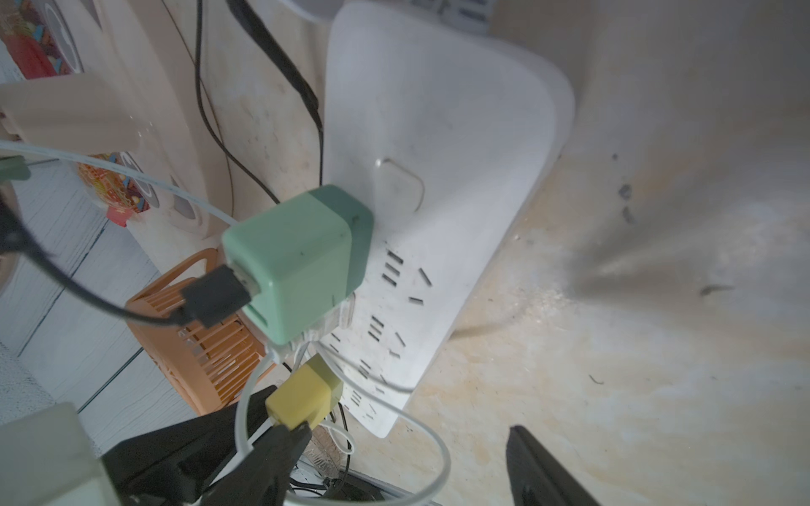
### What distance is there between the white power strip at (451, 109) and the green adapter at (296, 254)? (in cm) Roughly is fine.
6

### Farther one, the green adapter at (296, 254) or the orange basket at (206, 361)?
orange basket

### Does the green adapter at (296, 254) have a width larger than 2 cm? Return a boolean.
True

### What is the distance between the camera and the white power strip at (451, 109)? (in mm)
71

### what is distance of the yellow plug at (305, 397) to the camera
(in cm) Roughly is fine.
17

